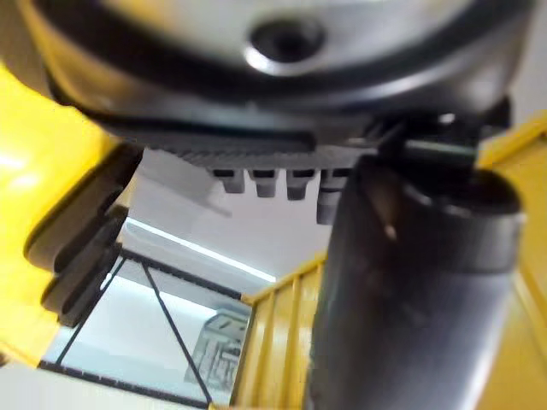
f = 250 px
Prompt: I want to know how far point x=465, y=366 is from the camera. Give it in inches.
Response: The camera is 1.9 inches from point x=465, y=366.

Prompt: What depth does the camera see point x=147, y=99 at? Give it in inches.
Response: 2.0 inches or so.

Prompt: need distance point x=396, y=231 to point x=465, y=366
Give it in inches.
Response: Straight line: 1.1 inches.

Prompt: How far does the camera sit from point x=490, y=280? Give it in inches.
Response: Estimated at 1.7 inches.

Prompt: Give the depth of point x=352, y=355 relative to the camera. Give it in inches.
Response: Maybe 2.3 inches.

